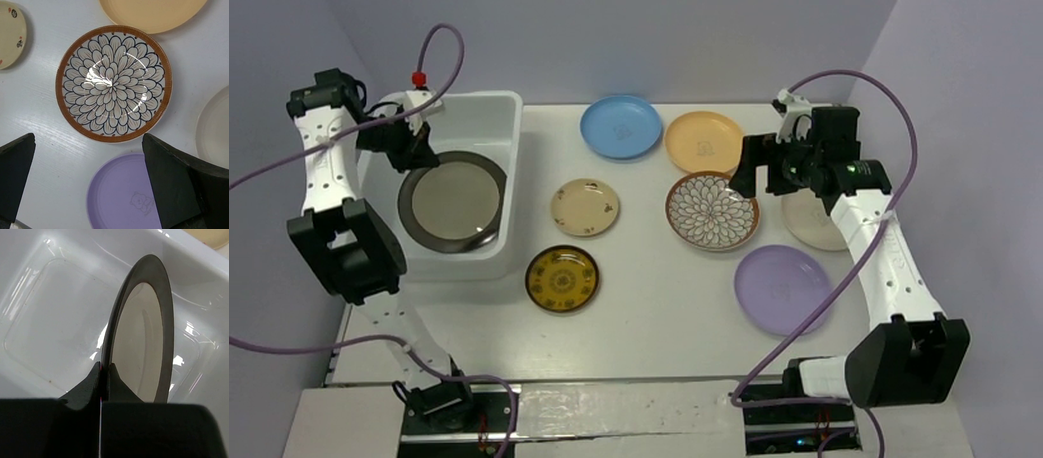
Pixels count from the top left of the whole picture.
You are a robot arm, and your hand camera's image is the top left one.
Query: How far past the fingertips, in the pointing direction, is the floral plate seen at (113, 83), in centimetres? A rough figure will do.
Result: Roughly 19 centimetres
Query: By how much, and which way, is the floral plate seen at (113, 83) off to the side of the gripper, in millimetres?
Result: Right 39 millimetres
